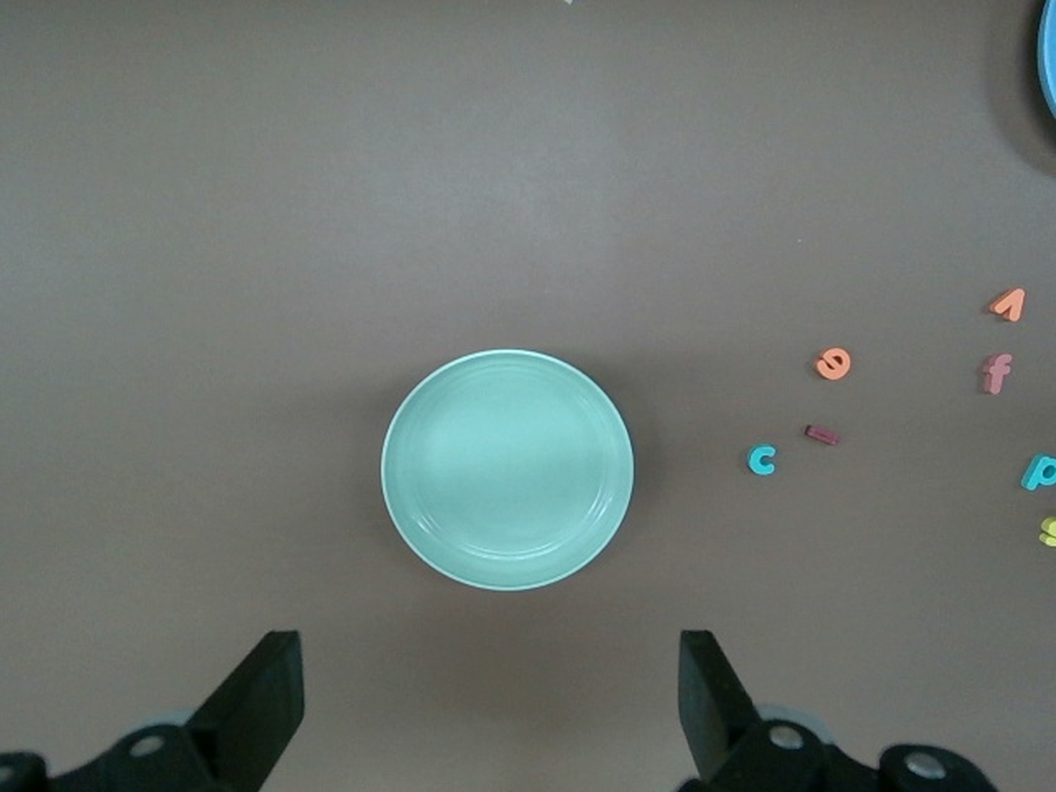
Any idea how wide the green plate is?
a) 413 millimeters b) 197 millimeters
b
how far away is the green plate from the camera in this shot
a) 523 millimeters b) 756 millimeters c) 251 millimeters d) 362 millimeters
a
